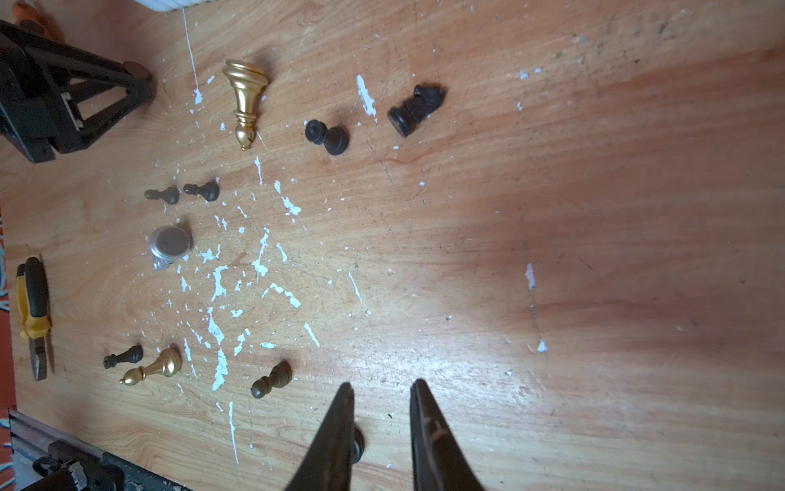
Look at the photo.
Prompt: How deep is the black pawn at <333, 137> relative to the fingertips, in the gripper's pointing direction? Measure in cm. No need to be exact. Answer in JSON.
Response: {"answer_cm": 12}

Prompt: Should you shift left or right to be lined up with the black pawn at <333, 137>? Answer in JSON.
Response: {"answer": "left"}

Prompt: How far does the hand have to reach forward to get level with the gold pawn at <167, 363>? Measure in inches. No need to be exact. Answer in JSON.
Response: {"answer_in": 5}

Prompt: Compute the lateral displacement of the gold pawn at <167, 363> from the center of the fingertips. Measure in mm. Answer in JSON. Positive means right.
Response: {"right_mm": -207}

